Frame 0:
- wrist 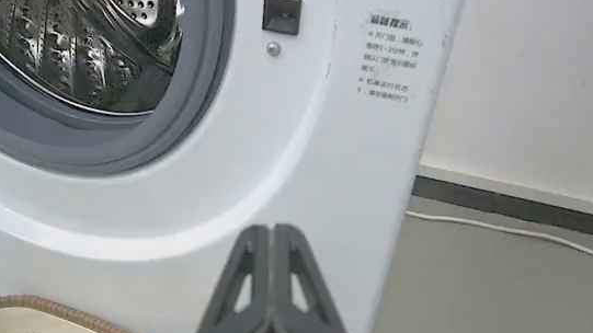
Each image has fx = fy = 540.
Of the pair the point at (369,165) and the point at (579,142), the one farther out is the point at (579,142).
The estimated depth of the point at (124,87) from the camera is 49 centimeters.
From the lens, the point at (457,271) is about 84 centimeters away.
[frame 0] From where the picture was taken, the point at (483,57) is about 83 centimeters away.
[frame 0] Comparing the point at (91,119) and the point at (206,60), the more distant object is the point at (91,119).
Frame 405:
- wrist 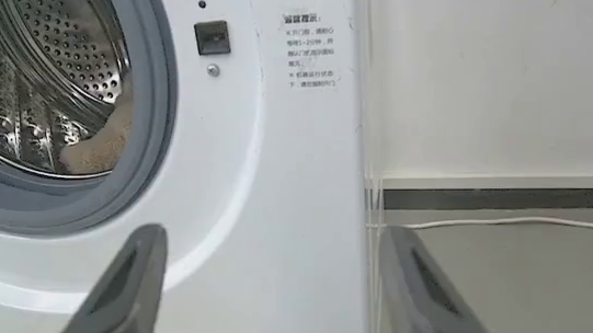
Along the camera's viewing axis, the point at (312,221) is 40 centimeters out.
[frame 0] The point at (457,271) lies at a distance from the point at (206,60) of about 62 centimeters.
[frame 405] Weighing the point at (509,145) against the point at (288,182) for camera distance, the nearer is the point at (288,182).
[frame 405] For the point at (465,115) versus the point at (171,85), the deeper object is the point at (465,115).
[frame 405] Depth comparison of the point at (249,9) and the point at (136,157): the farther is the point at (136,157).
